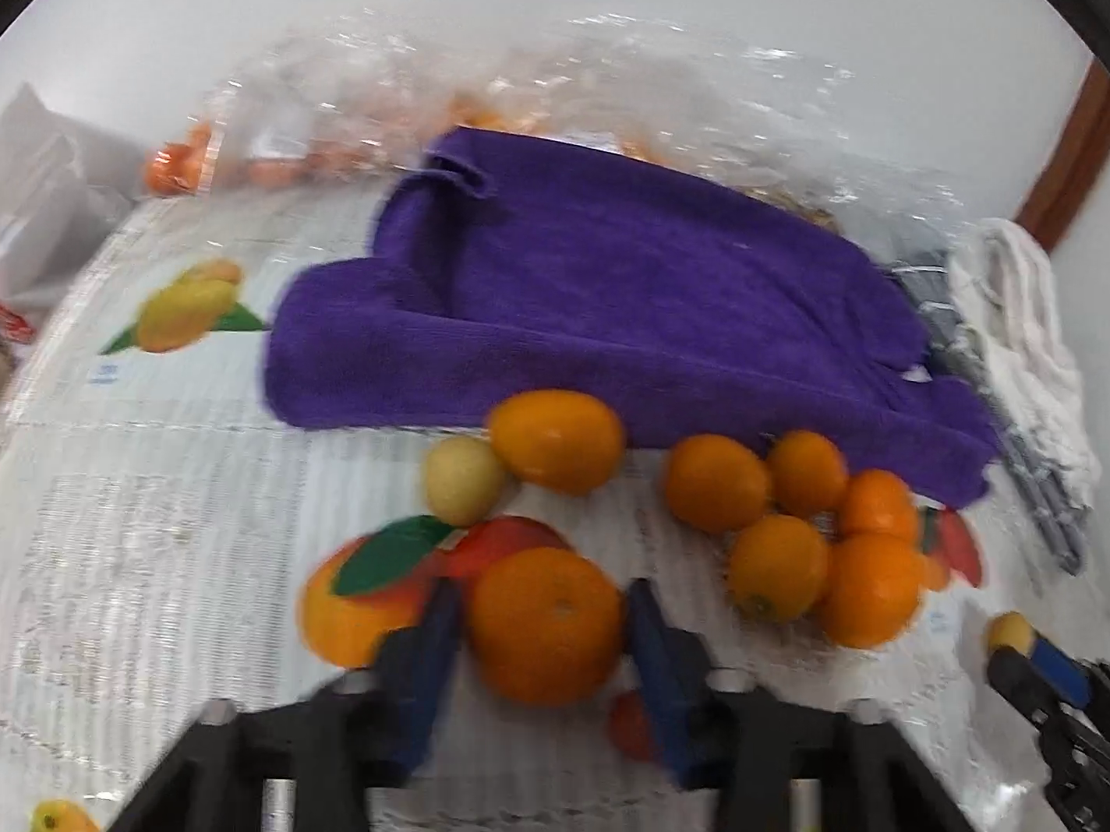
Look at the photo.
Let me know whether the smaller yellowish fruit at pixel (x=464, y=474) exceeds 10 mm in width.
yep
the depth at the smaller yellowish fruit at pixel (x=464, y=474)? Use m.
Its depth is about 0.131 m.
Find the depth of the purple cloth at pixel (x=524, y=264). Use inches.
I'd say 8.5 in.
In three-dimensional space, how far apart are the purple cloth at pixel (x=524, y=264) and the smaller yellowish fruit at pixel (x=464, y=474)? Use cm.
Just about 13.1 cm.
